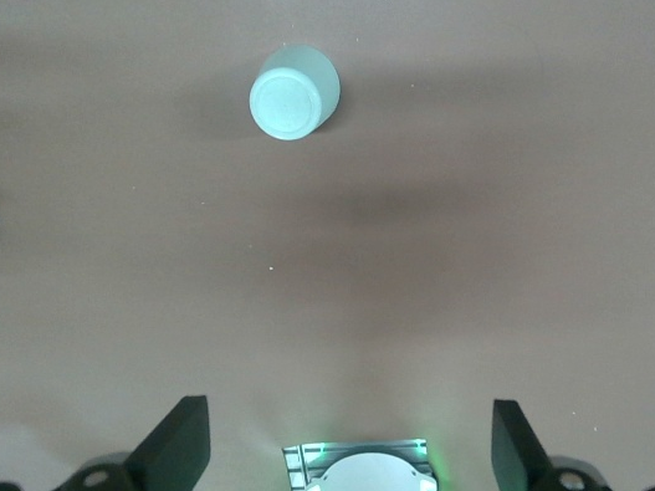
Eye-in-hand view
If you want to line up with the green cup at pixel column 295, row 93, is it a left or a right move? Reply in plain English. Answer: The green cup at pixel column 295, row 93 lies to the gripper's left.
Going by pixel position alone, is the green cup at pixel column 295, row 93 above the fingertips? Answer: Yes.
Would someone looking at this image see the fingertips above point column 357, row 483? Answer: Yes.
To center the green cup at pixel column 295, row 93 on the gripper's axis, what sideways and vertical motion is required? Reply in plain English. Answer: To line the gripper up with the green cup at pixel column 295, row 93 in its own frame, it should move 2.3 inches left and 5.7 inches up.
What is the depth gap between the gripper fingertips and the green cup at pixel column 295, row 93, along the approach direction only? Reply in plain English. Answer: To be level with the green cup at pixel column 295, row 93, the gripper must still advance 8.9 inches.
